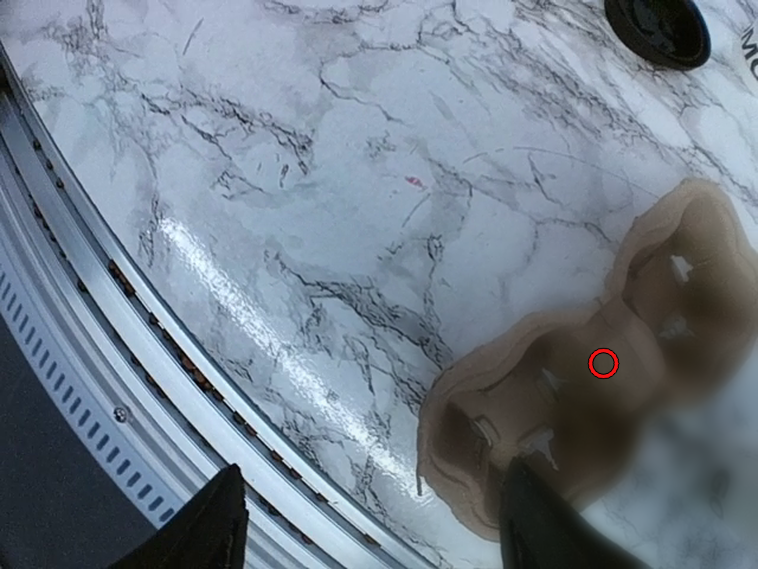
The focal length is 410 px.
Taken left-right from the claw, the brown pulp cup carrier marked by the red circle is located 10.4 cm right.
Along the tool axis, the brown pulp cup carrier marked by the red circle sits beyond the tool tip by 6.6 cm.
